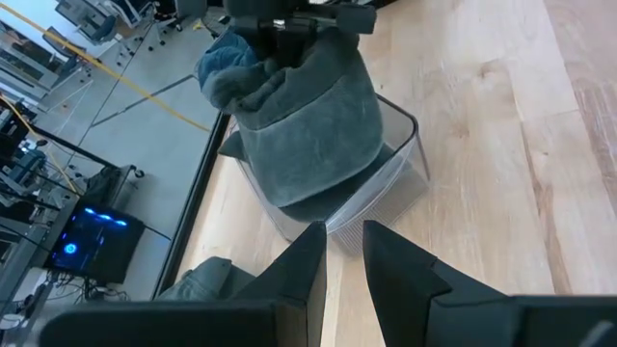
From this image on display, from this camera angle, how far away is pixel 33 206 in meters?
2.393

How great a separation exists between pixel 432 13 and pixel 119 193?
114.47 inches

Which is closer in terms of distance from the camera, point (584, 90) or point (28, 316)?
point (584, 90)

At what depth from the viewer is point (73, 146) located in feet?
9.042

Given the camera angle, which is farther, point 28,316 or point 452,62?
point 28,316

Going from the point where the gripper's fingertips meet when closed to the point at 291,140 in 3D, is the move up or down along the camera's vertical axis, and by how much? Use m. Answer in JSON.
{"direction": "up", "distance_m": 0.049}

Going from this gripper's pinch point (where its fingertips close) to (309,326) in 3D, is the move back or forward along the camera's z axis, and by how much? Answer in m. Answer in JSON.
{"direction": "back", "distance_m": 0.047}

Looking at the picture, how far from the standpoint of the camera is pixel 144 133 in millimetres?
3287

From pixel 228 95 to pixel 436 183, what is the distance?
22.7 centimetres

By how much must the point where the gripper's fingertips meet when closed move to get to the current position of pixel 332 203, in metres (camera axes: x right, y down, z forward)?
(0.009, 0.005, 0.173)

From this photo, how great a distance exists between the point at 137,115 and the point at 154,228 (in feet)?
6.611

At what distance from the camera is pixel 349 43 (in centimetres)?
26.2

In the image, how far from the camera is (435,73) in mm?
406

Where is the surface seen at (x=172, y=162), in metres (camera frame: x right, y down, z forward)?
(-1.181, -0.122, 2.646)

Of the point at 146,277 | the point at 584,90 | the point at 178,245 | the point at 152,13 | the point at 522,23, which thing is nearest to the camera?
the point at 584,90

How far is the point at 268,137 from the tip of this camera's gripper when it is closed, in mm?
168

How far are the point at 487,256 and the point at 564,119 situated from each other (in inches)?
5.98

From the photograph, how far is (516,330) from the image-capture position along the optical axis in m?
0.036

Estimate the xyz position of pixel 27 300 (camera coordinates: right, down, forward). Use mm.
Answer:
(-2099, 915, 2288)

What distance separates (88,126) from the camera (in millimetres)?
4509

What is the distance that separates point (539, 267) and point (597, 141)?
124 mm

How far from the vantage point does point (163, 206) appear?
2382mm

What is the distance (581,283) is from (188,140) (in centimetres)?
278.0

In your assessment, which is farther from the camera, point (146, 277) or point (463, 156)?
point (146, 277)

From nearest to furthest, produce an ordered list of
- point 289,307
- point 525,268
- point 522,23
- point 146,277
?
point 289,307, point 525,268, point 522,23, point 146,277

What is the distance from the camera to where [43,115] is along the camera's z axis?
4.722m

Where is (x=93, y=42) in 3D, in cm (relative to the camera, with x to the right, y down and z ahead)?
(-371.1, -229.1, 527.5)
